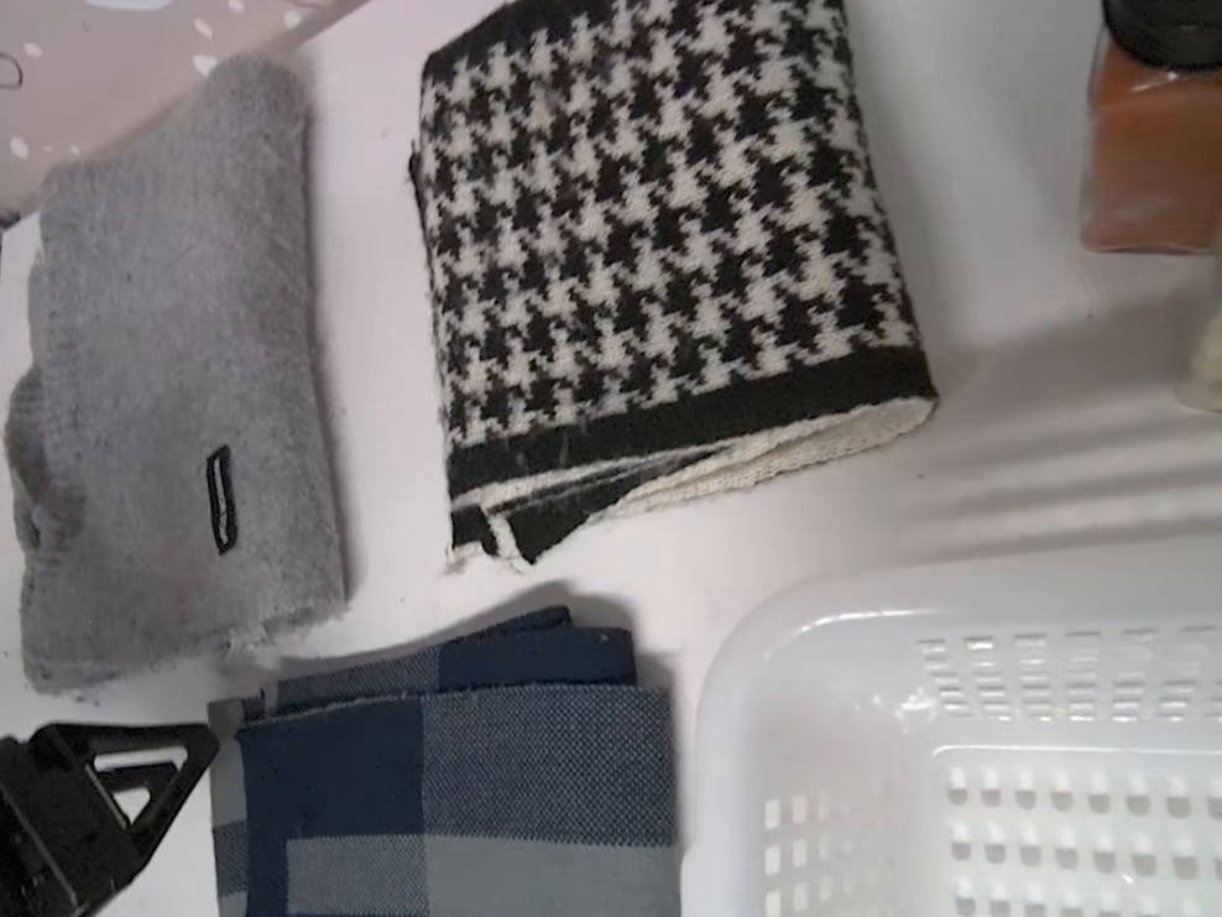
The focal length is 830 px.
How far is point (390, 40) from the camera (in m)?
0.456
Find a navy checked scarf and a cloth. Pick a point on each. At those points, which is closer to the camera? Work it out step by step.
Navy checked scarf: at (440, 791), depth ≈ 34.7 cm
Cloth: at (168, 451), depth ≈ 43.4 cm
Depths: 34.7 < 43.4
Answer: navy checked scarf
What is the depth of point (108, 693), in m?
0.493
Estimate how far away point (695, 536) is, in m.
0.327
